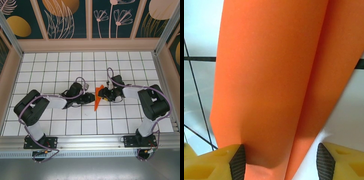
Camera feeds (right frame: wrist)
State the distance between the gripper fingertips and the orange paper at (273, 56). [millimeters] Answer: 51
